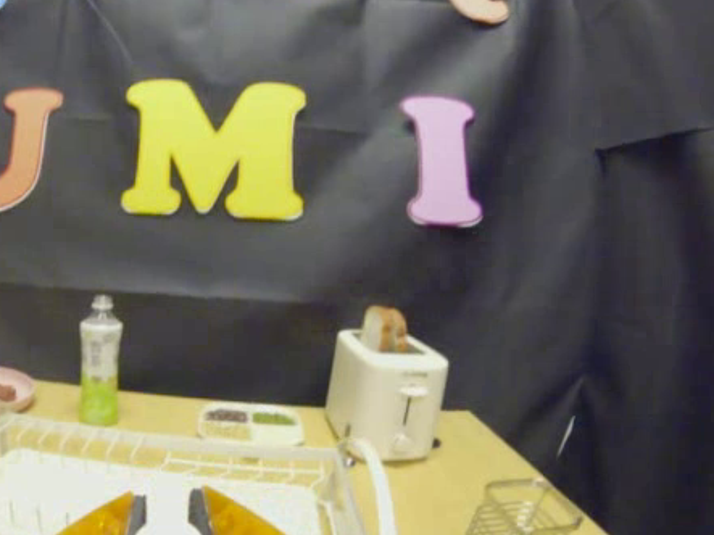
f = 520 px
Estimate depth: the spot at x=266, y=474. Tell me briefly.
The depth is 576 millimeters.

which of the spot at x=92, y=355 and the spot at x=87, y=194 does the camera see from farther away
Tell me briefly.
It's the spot at x=87, y=194.

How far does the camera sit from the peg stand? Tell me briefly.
This image doesn't seem to have a peg stand in it.

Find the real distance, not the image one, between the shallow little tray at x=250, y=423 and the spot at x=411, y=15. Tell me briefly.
Best guess: 1043 millimeters.

